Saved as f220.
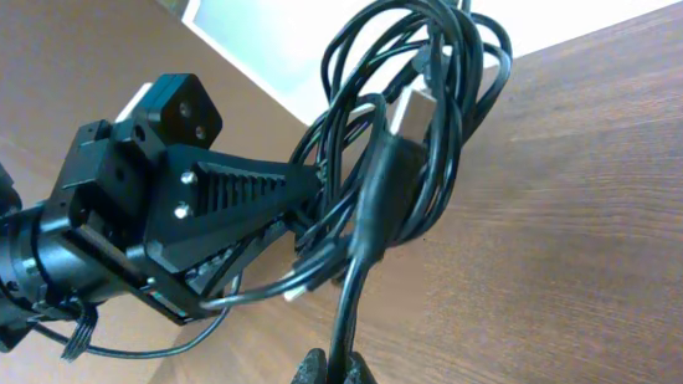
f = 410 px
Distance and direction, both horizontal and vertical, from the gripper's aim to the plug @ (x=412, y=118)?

The planar move that aligns the end effector with the plug @ (x=412, y=118) is 1.8 cm right and 5.3 cm up.

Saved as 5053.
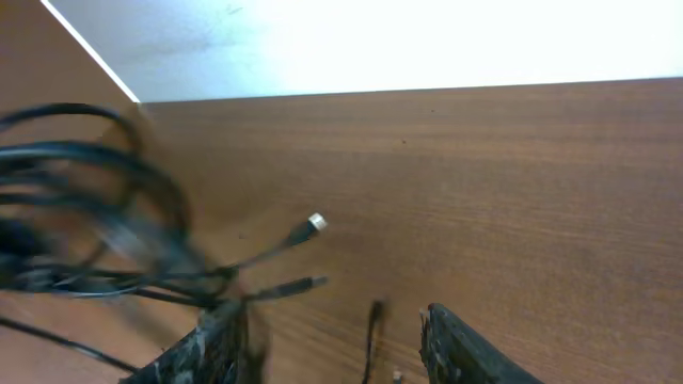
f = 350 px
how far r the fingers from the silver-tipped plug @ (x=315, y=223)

The gap from the gripper tips to the silver-tipped plug @ (x=315, y=223) is around 34.6 cm.

